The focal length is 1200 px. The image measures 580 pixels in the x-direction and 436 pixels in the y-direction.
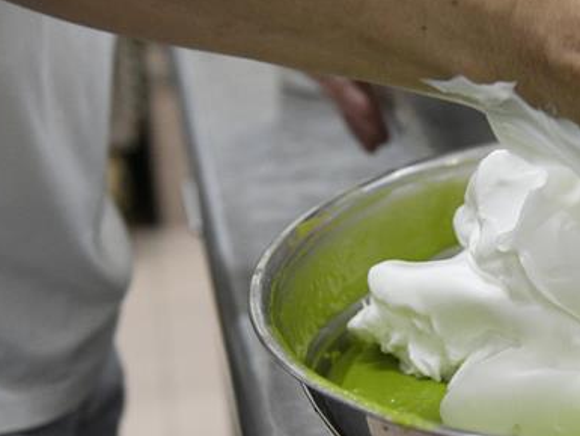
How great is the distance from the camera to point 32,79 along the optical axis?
3.83ft

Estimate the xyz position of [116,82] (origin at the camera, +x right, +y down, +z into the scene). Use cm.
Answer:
(-51, -41, 373)

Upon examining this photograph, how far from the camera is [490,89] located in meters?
0.74

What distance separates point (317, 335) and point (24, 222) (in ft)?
1.09

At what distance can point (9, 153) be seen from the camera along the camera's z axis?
3.81ft

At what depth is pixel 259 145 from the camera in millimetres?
1711

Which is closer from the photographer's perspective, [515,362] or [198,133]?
[515,362]

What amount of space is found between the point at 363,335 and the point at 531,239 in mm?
238

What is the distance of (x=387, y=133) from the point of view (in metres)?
1.50

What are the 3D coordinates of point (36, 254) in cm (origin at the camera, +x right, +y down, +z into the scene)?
(-25, 4, 122)

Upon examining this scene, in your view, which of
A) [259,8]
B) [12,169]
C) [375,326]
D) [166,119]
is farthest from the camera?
[166,119]

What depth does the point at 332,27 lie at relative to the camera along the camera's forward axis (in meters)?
0.73

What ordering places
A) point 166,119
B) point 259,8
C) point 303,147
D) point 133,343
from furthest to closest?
point 166,119
point 133,343
point 303,147
point 259,8

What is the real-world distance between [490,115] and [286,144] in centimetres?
94

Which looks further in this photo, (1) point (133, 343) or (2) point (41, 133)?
(1) point (133, 343)

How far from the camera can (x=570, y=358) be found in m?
0.80

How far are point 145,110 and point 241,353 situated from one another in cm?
280

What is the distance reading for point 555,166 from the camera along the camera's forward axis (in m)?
0.82

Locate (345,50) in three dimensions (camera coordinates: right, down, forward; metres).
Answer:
(0.03, -0.10, 0.75)

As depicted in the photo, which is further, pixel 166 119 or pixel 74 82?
pixel 166 119

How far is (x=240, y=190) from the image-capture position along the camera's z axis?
155cm

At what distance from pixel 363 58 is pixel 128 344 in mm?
2714

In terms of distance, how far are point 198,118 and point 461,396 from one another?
1.09 meters
